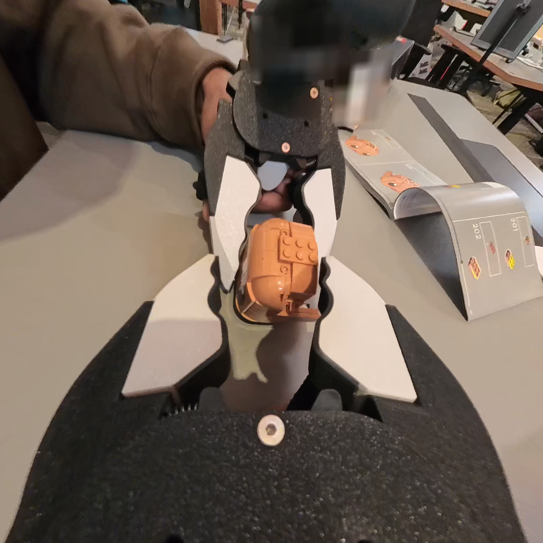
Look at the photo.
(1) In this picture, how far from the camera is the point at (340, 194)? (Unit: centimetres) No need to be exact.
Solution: 18 cm
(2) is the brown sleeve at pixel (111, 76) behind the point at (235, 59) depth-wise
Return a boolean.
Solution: false
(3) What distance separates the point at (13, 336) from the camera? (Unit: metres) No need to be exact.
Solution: 0.14 m
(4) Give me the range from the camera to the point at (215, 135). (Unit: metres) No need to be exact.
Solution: 0.15 m
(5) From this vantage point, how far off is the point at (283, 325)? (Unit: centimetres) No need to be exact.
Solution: 18 cm
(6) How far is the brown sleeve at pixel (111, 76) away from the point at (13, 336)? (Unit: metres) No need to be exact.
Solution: 0.24 m
